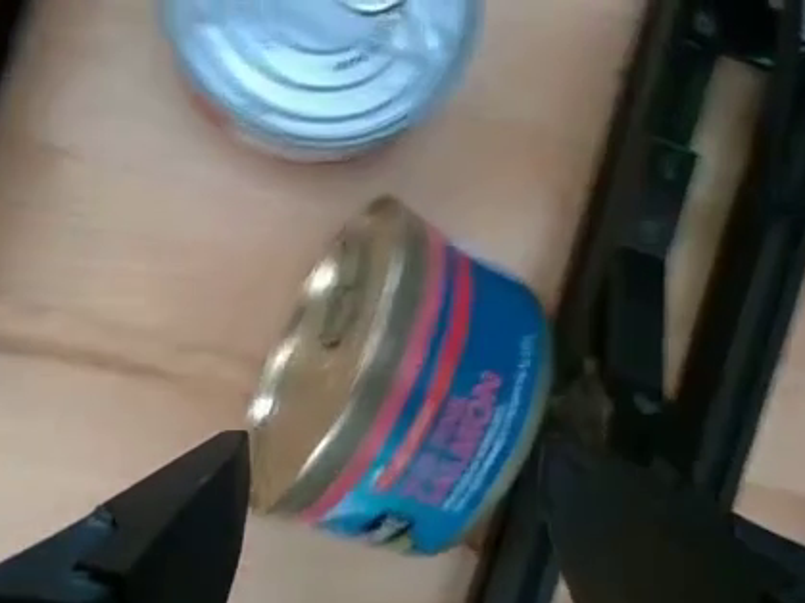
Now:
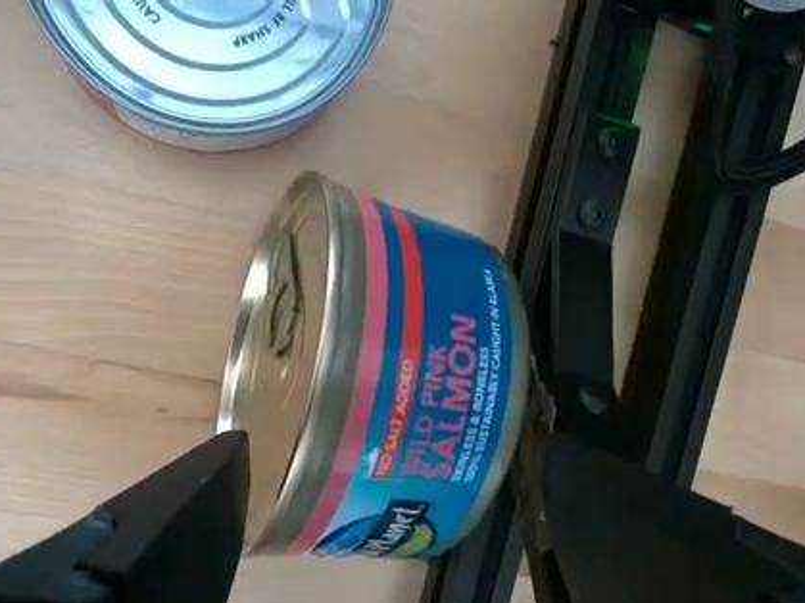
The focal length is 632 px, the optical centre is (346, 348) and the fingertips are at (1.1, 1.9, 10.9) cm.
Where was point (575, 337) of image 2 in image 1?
[631, 343]
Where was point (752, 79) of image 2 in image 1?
out of view
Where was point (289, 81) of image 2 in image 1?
[379, 103]
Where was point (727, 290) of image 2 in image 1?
[780, 308]
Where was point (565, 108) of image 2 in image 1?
[630, 132]
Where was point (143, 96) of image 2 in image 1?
[251, 114]
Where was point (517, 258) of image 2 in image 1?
[580, 263]
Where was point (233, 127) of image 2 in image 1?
[327, 142]
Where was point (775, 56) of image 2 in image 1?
out of view
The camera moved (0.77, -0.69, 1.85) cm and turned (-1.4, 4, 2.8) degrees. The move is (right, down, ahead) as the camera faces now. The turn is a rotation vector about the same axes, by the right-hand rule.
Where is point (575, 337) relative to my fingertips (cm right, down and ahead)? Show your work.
Match in image 1: (631, 343)
Lens distortion: small
With the camera's turn undone = (631, 343) rotated by (1.4, -4, -2.8) degrees = (579, 315)
Disparity in y = 315 - 337 = -22 px
Pixels from centre = 315 - 348 = -33 px
Depth = (focal length * move down - pixels from centre * move ahead) / disparity = (632 * (-0.69) - (-33) * 1.85) / (-22) = (-436.08 - (-61.05)) / (-22) = -375.03 / (-22) = 17.0 cm
Right of the camera = (x - centre x) * depth / focal length = (575 - 346) * 17.0 / 632 = 6.2 cm
Down from the camera = (y - centre y) * depth / focal length = (337 - 348) * 17.0 / 632 = -0.3 cm
Offset = (right, down, depth) - fingertips = (6.2, -0.3, 17.0) - (1.1, 1.9, 10.9) = (5.1, -2.2, 6.1) cm
Is that point where the fingertips would close? no
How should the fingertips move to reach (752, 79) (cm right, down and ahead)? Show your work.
Match in image 1: out of view, so can't triangulate
Depth by eye ≈ 19.6 cm
Right of the camera ≈ 12.8 cm
Down from the camera ≈ -8.5 cm
Offset = (right, down, depth) - fingertips = (12.8, -8.5, 19.6) - (1.1, 1.9, 10.9) = (11.7, -10.4, 8.7) cm
Is that point where the fingertips would close? no
